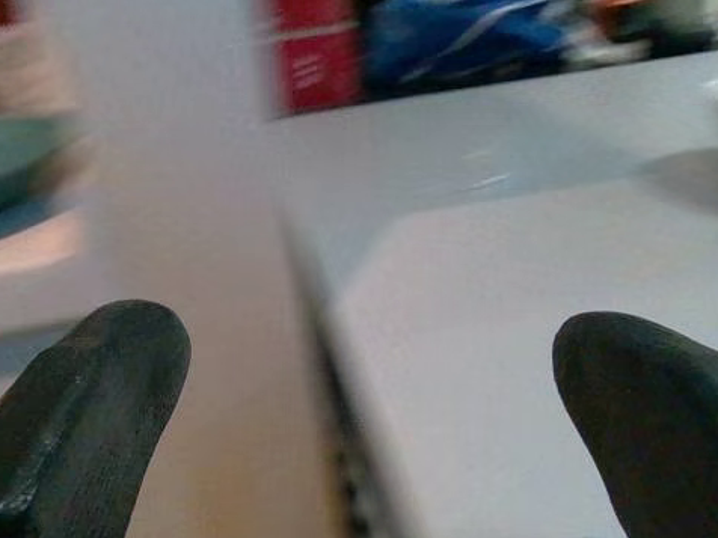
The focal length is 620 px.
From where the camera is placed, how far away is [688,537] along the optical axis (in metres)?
0.07

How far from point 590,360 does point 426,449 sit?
185mm

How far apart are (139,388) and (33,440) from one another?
2.1cm

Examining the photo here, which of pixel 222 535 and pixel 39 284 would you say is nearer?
pixel 39 284

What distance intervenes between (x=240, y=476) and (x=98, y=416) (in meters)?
0.33

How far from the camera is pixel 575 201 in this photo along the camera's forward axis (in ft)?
1.55

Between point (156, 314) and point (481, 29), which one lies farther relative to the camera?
point (481, 29)

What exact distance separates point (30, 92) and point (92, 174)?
360mm

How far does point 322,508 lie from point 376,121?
52.5 cm

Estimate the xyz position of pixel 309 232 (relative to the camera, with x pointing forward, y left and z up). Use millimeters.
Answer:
(470, 38, 27)

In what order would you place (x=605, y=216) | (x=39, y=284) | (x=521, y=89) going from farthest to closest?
(x=521, y=89), (x=605, y=216), (x=39, y=284)

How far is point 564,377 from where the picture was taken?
0.338 ft

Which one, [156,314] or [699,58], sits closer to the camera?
[156,314]

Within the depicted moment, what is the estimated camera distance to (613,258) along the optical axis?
0.39 m

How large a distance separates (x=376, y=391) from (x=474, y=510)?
0.268ft

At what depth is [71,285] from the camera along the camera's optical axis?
290mm

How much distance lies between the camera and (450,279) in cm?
38.8

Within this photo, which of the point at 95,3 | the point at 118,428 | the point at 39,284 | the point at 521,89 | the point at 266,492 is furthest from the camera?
the point at 521,89

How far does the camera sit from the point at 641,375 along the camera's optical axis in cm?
8.2

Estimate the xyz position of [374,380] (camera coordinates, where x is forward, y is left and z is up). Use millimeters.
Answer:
(311, -8, -57)

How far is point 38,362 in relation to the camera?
0.07 metres

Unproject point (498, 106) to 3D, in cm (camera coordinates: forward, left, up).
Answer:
(78.5, -17.7, 20.6)

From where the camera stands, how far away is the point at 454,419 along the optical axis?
0.28 m
